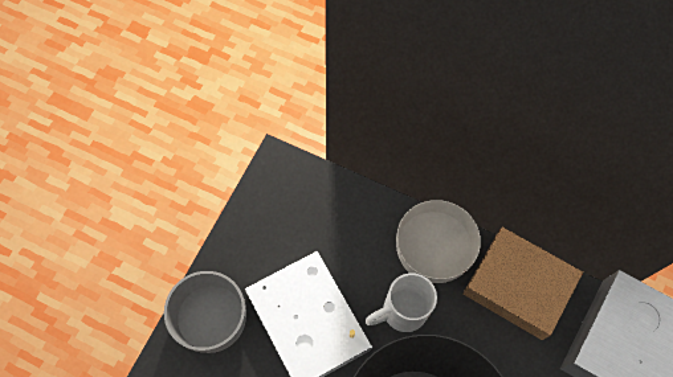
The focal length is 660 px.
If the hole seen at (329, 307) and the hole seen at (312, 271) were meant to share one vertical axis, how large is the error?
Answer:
6.1 centimetres
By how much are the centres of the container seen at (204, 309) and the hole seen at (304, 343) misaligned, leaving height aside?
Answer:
15.2 centimetres
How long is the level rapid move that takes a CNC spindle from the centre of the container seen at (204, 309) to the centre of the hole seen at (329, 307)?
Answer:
18.2 centimetres
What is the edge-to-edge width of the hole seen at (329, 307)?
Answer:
1.7 centimetres
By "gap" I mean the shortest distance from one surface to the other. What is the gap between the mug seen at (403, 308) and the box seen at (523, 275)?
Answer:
5.9 centimetres
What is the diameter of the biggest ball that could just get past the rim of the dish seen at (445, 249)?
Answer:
12.5 centimetres
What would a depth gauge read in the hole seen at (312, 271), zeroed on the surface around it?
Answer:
0.6 centimetres
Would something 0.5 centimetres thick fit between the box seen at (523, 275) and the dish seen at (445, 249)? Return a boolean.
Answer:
true
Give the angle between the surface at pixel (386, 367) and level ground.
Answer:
77 deg
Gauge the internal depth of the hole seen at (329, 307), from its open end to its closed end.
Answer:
0.7 centimetres
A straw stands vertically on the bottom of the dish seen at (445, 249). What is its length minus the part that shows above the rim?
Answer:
3.8 centimetres
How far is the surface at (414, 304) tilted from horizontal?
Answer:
0 deg
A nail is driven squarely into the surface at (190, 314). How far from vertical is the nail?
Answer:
0 deg
